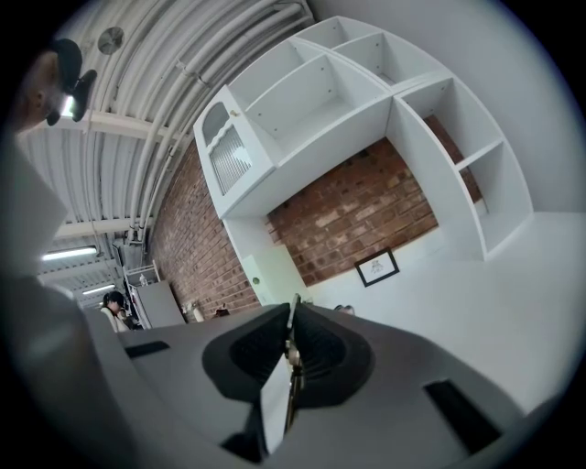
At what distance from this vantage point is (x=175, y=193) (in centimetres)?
132.6

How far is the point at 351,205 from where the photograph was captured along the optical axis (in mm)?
599

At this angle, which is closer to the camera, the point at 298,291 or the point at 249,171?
the point at 249,171

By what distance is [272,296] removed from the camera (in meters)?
0.426

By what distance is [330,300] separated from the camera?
1.959 ft

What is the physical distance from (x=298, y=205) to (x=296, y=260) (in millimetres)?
295

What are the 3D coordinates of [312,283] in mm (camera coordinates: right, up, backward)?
(91, -256, -719)

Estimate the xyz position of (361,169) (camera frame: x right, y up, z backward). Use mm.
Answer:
(299, 304, -560)

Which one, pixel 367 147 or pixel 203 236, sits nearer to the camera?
pixel 367 147

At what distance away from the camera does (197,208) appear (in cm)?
110.4

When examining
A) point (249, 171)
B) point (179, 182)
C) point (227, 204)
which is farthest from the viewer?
point (179, 182)

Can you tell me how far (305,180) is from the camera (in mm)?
554

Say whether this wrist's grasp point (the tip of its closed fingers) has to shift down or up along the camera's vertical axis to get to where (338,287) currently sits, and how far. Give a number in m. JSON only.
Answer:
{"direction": "down", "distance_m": 0.175}

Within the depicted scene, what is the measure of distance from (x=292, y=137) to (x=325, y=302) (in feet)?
2.670

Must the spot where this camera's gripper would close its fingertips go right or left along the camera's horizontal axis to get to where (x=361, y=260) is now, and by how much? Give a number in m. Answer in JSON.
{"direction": "right", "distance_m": 0.266}

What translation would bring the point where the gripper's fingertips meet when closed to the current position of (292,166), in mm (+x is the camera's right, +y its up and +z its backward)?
(-4, 276, -304)

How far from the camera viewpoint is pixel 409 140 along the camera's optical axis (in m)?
0.304

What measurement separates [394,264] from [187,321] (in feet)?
8.630

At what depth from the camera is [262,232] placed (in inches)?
26.48

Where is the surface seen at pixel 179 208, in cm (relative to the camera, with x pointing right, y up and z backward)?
(-132.2, 31.8, -128.2)

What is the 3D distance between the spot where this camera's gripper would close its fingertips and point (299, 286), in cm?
51.4

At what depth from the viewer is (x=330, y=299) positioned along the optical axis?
59.8cm

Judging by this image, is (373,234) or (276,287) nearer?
(276,287)

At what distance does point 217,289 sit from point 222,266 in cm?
26.7

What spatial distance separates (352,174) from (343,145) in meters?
0.197

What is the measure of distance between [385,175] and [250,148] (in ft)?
1.850

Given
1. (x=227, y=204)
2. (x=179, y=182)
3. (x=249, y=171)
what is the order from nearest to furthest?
(x=249, y=171)
(x=227, y=204)
(x=179, y=182)
